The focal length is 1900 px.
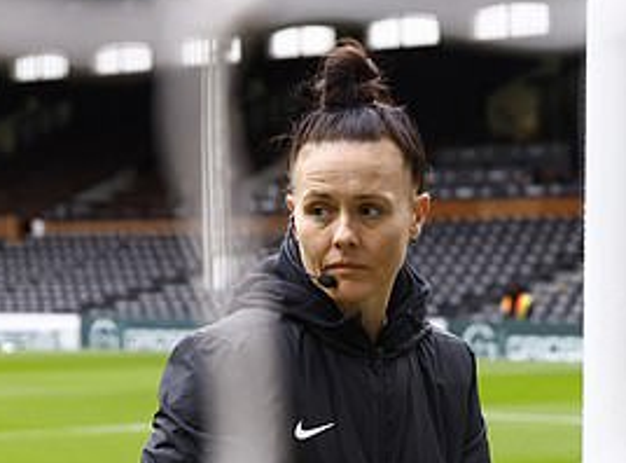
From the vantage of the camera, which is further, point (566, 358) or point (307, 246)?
point (566, 358)

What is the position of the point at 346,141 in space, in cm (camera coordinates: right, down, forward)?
(4, -10, 222)

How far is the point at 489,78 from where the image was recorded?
85.6 ft

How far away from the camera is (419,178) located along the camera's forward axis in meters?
2.32

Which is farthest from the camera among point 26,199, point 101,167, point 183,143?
point 26,199

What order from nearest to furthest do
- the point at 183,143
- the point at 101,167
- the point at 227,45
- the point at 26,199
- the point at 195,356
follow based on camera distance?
the point at 183,143
the point at 227,45
the point at 195,356
the point at 101,167
the point at 26,199

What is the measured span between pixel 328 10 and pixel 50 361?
67.4 ft

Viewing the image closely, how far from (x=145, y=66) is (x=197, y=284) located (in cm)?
46

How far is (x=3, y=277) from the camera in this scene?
10.8 meters

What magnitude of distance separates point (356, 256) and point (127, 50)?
518 mm

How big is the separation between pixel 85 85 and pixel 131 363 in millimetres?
19920

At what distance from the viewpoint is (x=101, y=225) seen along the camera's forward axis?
7325mm

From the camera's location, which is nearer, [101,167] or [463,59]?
[101,167]

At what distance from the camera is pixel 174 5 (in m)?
1.20

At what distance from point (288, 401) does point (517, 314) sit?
22.1 metres

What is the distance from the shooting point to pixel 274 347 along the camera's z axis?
221 centimetres

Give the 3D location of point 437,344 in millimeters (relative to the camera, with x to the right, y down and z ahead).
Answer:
(162, 147, 2467)

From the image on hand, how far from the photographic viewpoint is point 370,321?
90.7 inches

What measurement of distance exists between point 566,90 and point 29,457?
17.8 meters

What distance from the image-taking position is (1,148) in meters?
4.05

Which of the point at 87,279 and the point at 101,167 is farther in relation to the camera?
the point at 87,279

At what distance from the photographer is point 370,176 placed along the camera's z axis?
7.23ft

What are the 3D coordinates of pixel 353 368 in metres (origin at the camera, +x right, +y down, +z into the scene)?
(0.05, 0.16, 2.28)
